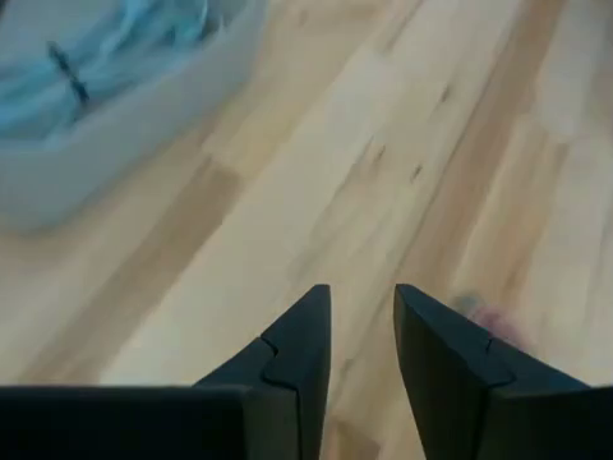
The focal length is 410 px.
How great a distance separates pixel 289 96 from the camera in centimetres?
27.4

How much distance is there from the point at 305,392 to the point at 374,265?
18.0cm

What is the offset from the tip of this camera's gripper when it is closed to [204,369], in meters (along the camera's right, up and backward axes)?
(-0.064, -0.047, -0.090)

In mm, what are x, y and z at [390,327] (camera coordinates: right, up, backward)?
(46, -54, -226)

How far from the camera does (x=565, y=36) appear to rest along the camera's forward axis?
0.36 meters

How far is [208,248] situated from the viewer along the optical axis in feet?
0.73

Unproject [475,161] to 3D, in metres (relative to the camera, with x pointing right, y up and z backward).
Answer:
(0.119, 0.048, -0.285)

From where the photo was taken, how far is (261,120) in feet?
0.86

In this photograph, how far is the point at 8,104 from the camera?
22.7 centimetres

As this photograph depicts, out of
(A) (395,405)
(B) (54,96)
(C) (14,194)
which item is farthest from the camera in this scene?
(B) (54,96)

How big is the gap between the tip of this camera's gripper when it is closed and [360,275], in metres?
0.13

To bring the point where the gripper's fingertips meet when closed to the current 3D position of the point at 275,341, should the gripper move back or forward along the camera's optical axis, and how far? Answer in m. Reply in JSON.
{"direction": "back", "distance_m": 0.036}

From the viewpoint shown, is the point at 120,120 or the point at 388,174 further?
the point at 388,174

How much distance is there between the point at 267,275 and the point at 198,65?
11.2cm

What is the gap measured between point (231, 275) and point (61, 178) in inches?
3.57

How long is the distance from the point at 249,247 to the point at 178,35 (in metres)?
0.14

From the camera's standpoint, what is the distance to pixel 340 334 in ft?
0.72

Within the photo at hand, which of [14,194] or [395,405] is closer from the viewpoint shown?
[14,194]

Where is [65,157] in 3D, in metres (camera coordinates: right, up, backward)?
(-0.105, 0.031, -0.185)

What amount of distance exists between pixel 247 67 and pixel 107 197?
0.11 m

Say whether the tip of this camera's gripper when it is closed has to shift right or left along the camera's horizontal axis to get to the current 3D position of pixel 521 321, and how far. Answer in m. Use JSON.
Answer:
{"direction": "right", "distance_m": 0.115}

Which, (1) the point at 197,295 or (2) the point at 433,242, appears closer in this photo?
(1) the point at 197,295

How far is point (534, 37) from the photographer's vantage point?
1.160ft

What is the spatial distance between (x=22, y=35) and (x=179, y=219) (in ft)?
0.49

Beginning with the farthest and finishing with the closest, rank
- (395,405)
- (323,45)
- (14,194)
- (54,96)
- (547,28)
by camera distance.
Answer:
(547,28)
(323,45)
(54,96)
(395,405)
(14,194)

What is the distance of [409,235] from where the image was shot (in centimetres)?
25.1

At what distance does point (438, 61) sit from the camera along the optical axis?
1.039ft
